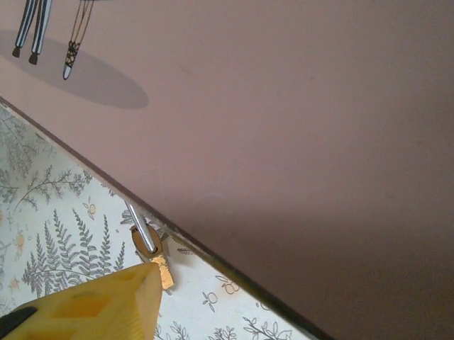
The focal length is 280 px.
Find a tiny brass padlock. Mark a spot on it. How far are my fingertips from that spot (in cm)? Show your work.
Where the fingertips would meet: at (232, 275), depth ~ 9.3 cm
Tiny brass padlock: at (147, 256), depth ~ 15.3 cm
Ahead = object depth - fingertip depth = 15.3 - 9.3 = 6.0 cm
Right of the fingertips ~ -4.7 cm
Down from the fingertips ~ 1.3 cm
Total distance = sqrt(ahead**2 + right**2 + down**2) = sqrt(6.0**2 + (-4.7)**2 + 1.3**2) = 7.7 cm
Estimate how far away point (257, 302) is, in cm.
13.3
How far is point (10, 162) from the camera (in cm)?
29.5
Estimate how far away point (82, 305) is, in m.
0.071
